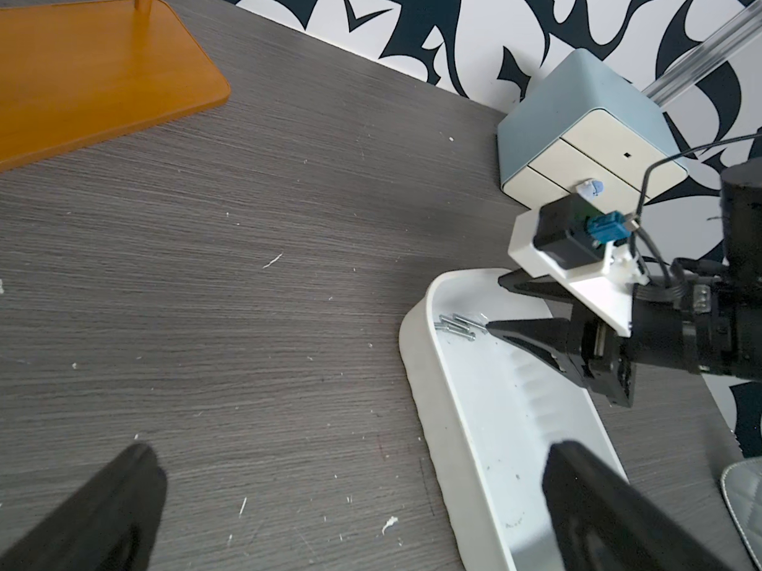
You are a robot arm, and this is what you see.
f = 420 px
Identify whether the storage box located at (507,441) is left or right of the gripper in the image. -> right
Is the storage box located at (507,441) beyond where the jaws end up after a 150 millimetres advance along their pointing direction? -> yes
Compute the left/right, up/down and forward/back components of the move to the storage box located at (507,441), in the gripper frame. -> right by 156 millimetres, down by 256 millimetres, forward by 208 millimetres
